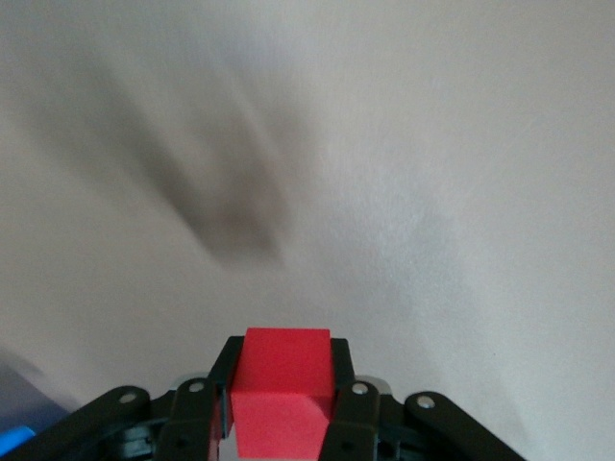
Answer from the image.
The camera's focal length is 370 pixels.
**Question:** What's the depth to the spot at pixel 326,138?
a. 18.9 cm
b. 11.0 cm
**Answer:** a. 18.9 cm

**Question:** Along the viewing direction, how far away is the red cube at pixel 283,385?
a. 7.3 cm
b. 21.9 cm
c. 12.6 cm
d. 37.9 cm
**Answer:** c. 12.6 cm

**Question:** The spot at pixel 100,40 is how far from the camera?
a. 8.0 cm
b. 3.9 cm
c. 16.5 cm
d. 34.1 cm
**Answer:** c. 16.5 cm

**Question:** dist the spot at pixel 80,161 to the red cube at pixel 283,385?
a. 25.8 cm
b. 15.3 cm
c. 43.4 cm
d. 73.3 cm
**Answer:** b. 15.3 cm

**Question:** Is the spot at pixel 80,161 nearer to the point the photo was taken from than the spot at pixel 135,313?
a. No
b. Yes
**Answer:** b. Yes

